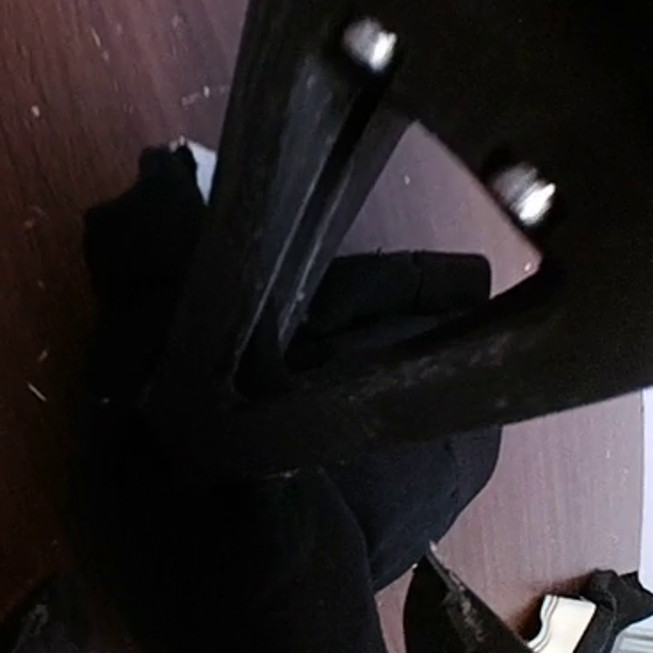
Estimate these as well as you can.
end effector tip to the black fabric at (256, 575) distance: 0.5 cm.
